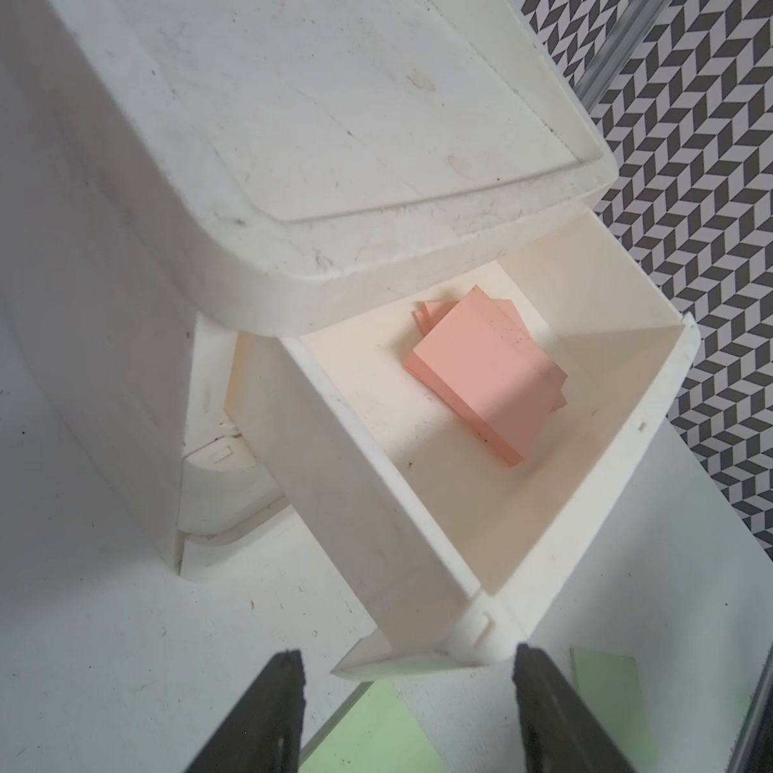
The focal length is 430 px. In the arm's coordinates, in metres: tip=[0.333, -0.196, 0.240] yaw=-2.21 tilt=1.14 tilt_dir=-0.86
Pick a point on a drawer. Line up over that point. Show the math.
Drawer: pixel (459, 570)
Going straight down, the gripper lands at: (236, 716)
Error right in the image ≈ 0.019 m
Error up in the image ≈ 0.020 m
Image right, in the arm's axes = (cos(yaw), sin(yaw)) = (cos(-2.21), sin(-2.21)) = (-0.597, -0.803)
Image up, in the arm's axes = (-sin(yaw), cos(yaw)) = (0.803, -0.597)
Move = error right * image right + error up * image up = 0.019 * (-0.597, -0.803) + 0.020 * (0.803, -0.597) = (0.005, -0.027) m
Target = tip + move = (0.333, -0.196) + (0.005, -0.027) = (0.338, -0.223) m
Length of the move = sqrt(0.005^2 + (-0.027)^2) = 0.027 m
Lined up before moving (within 0.02 m)? 0.027 >= 0.02, so no
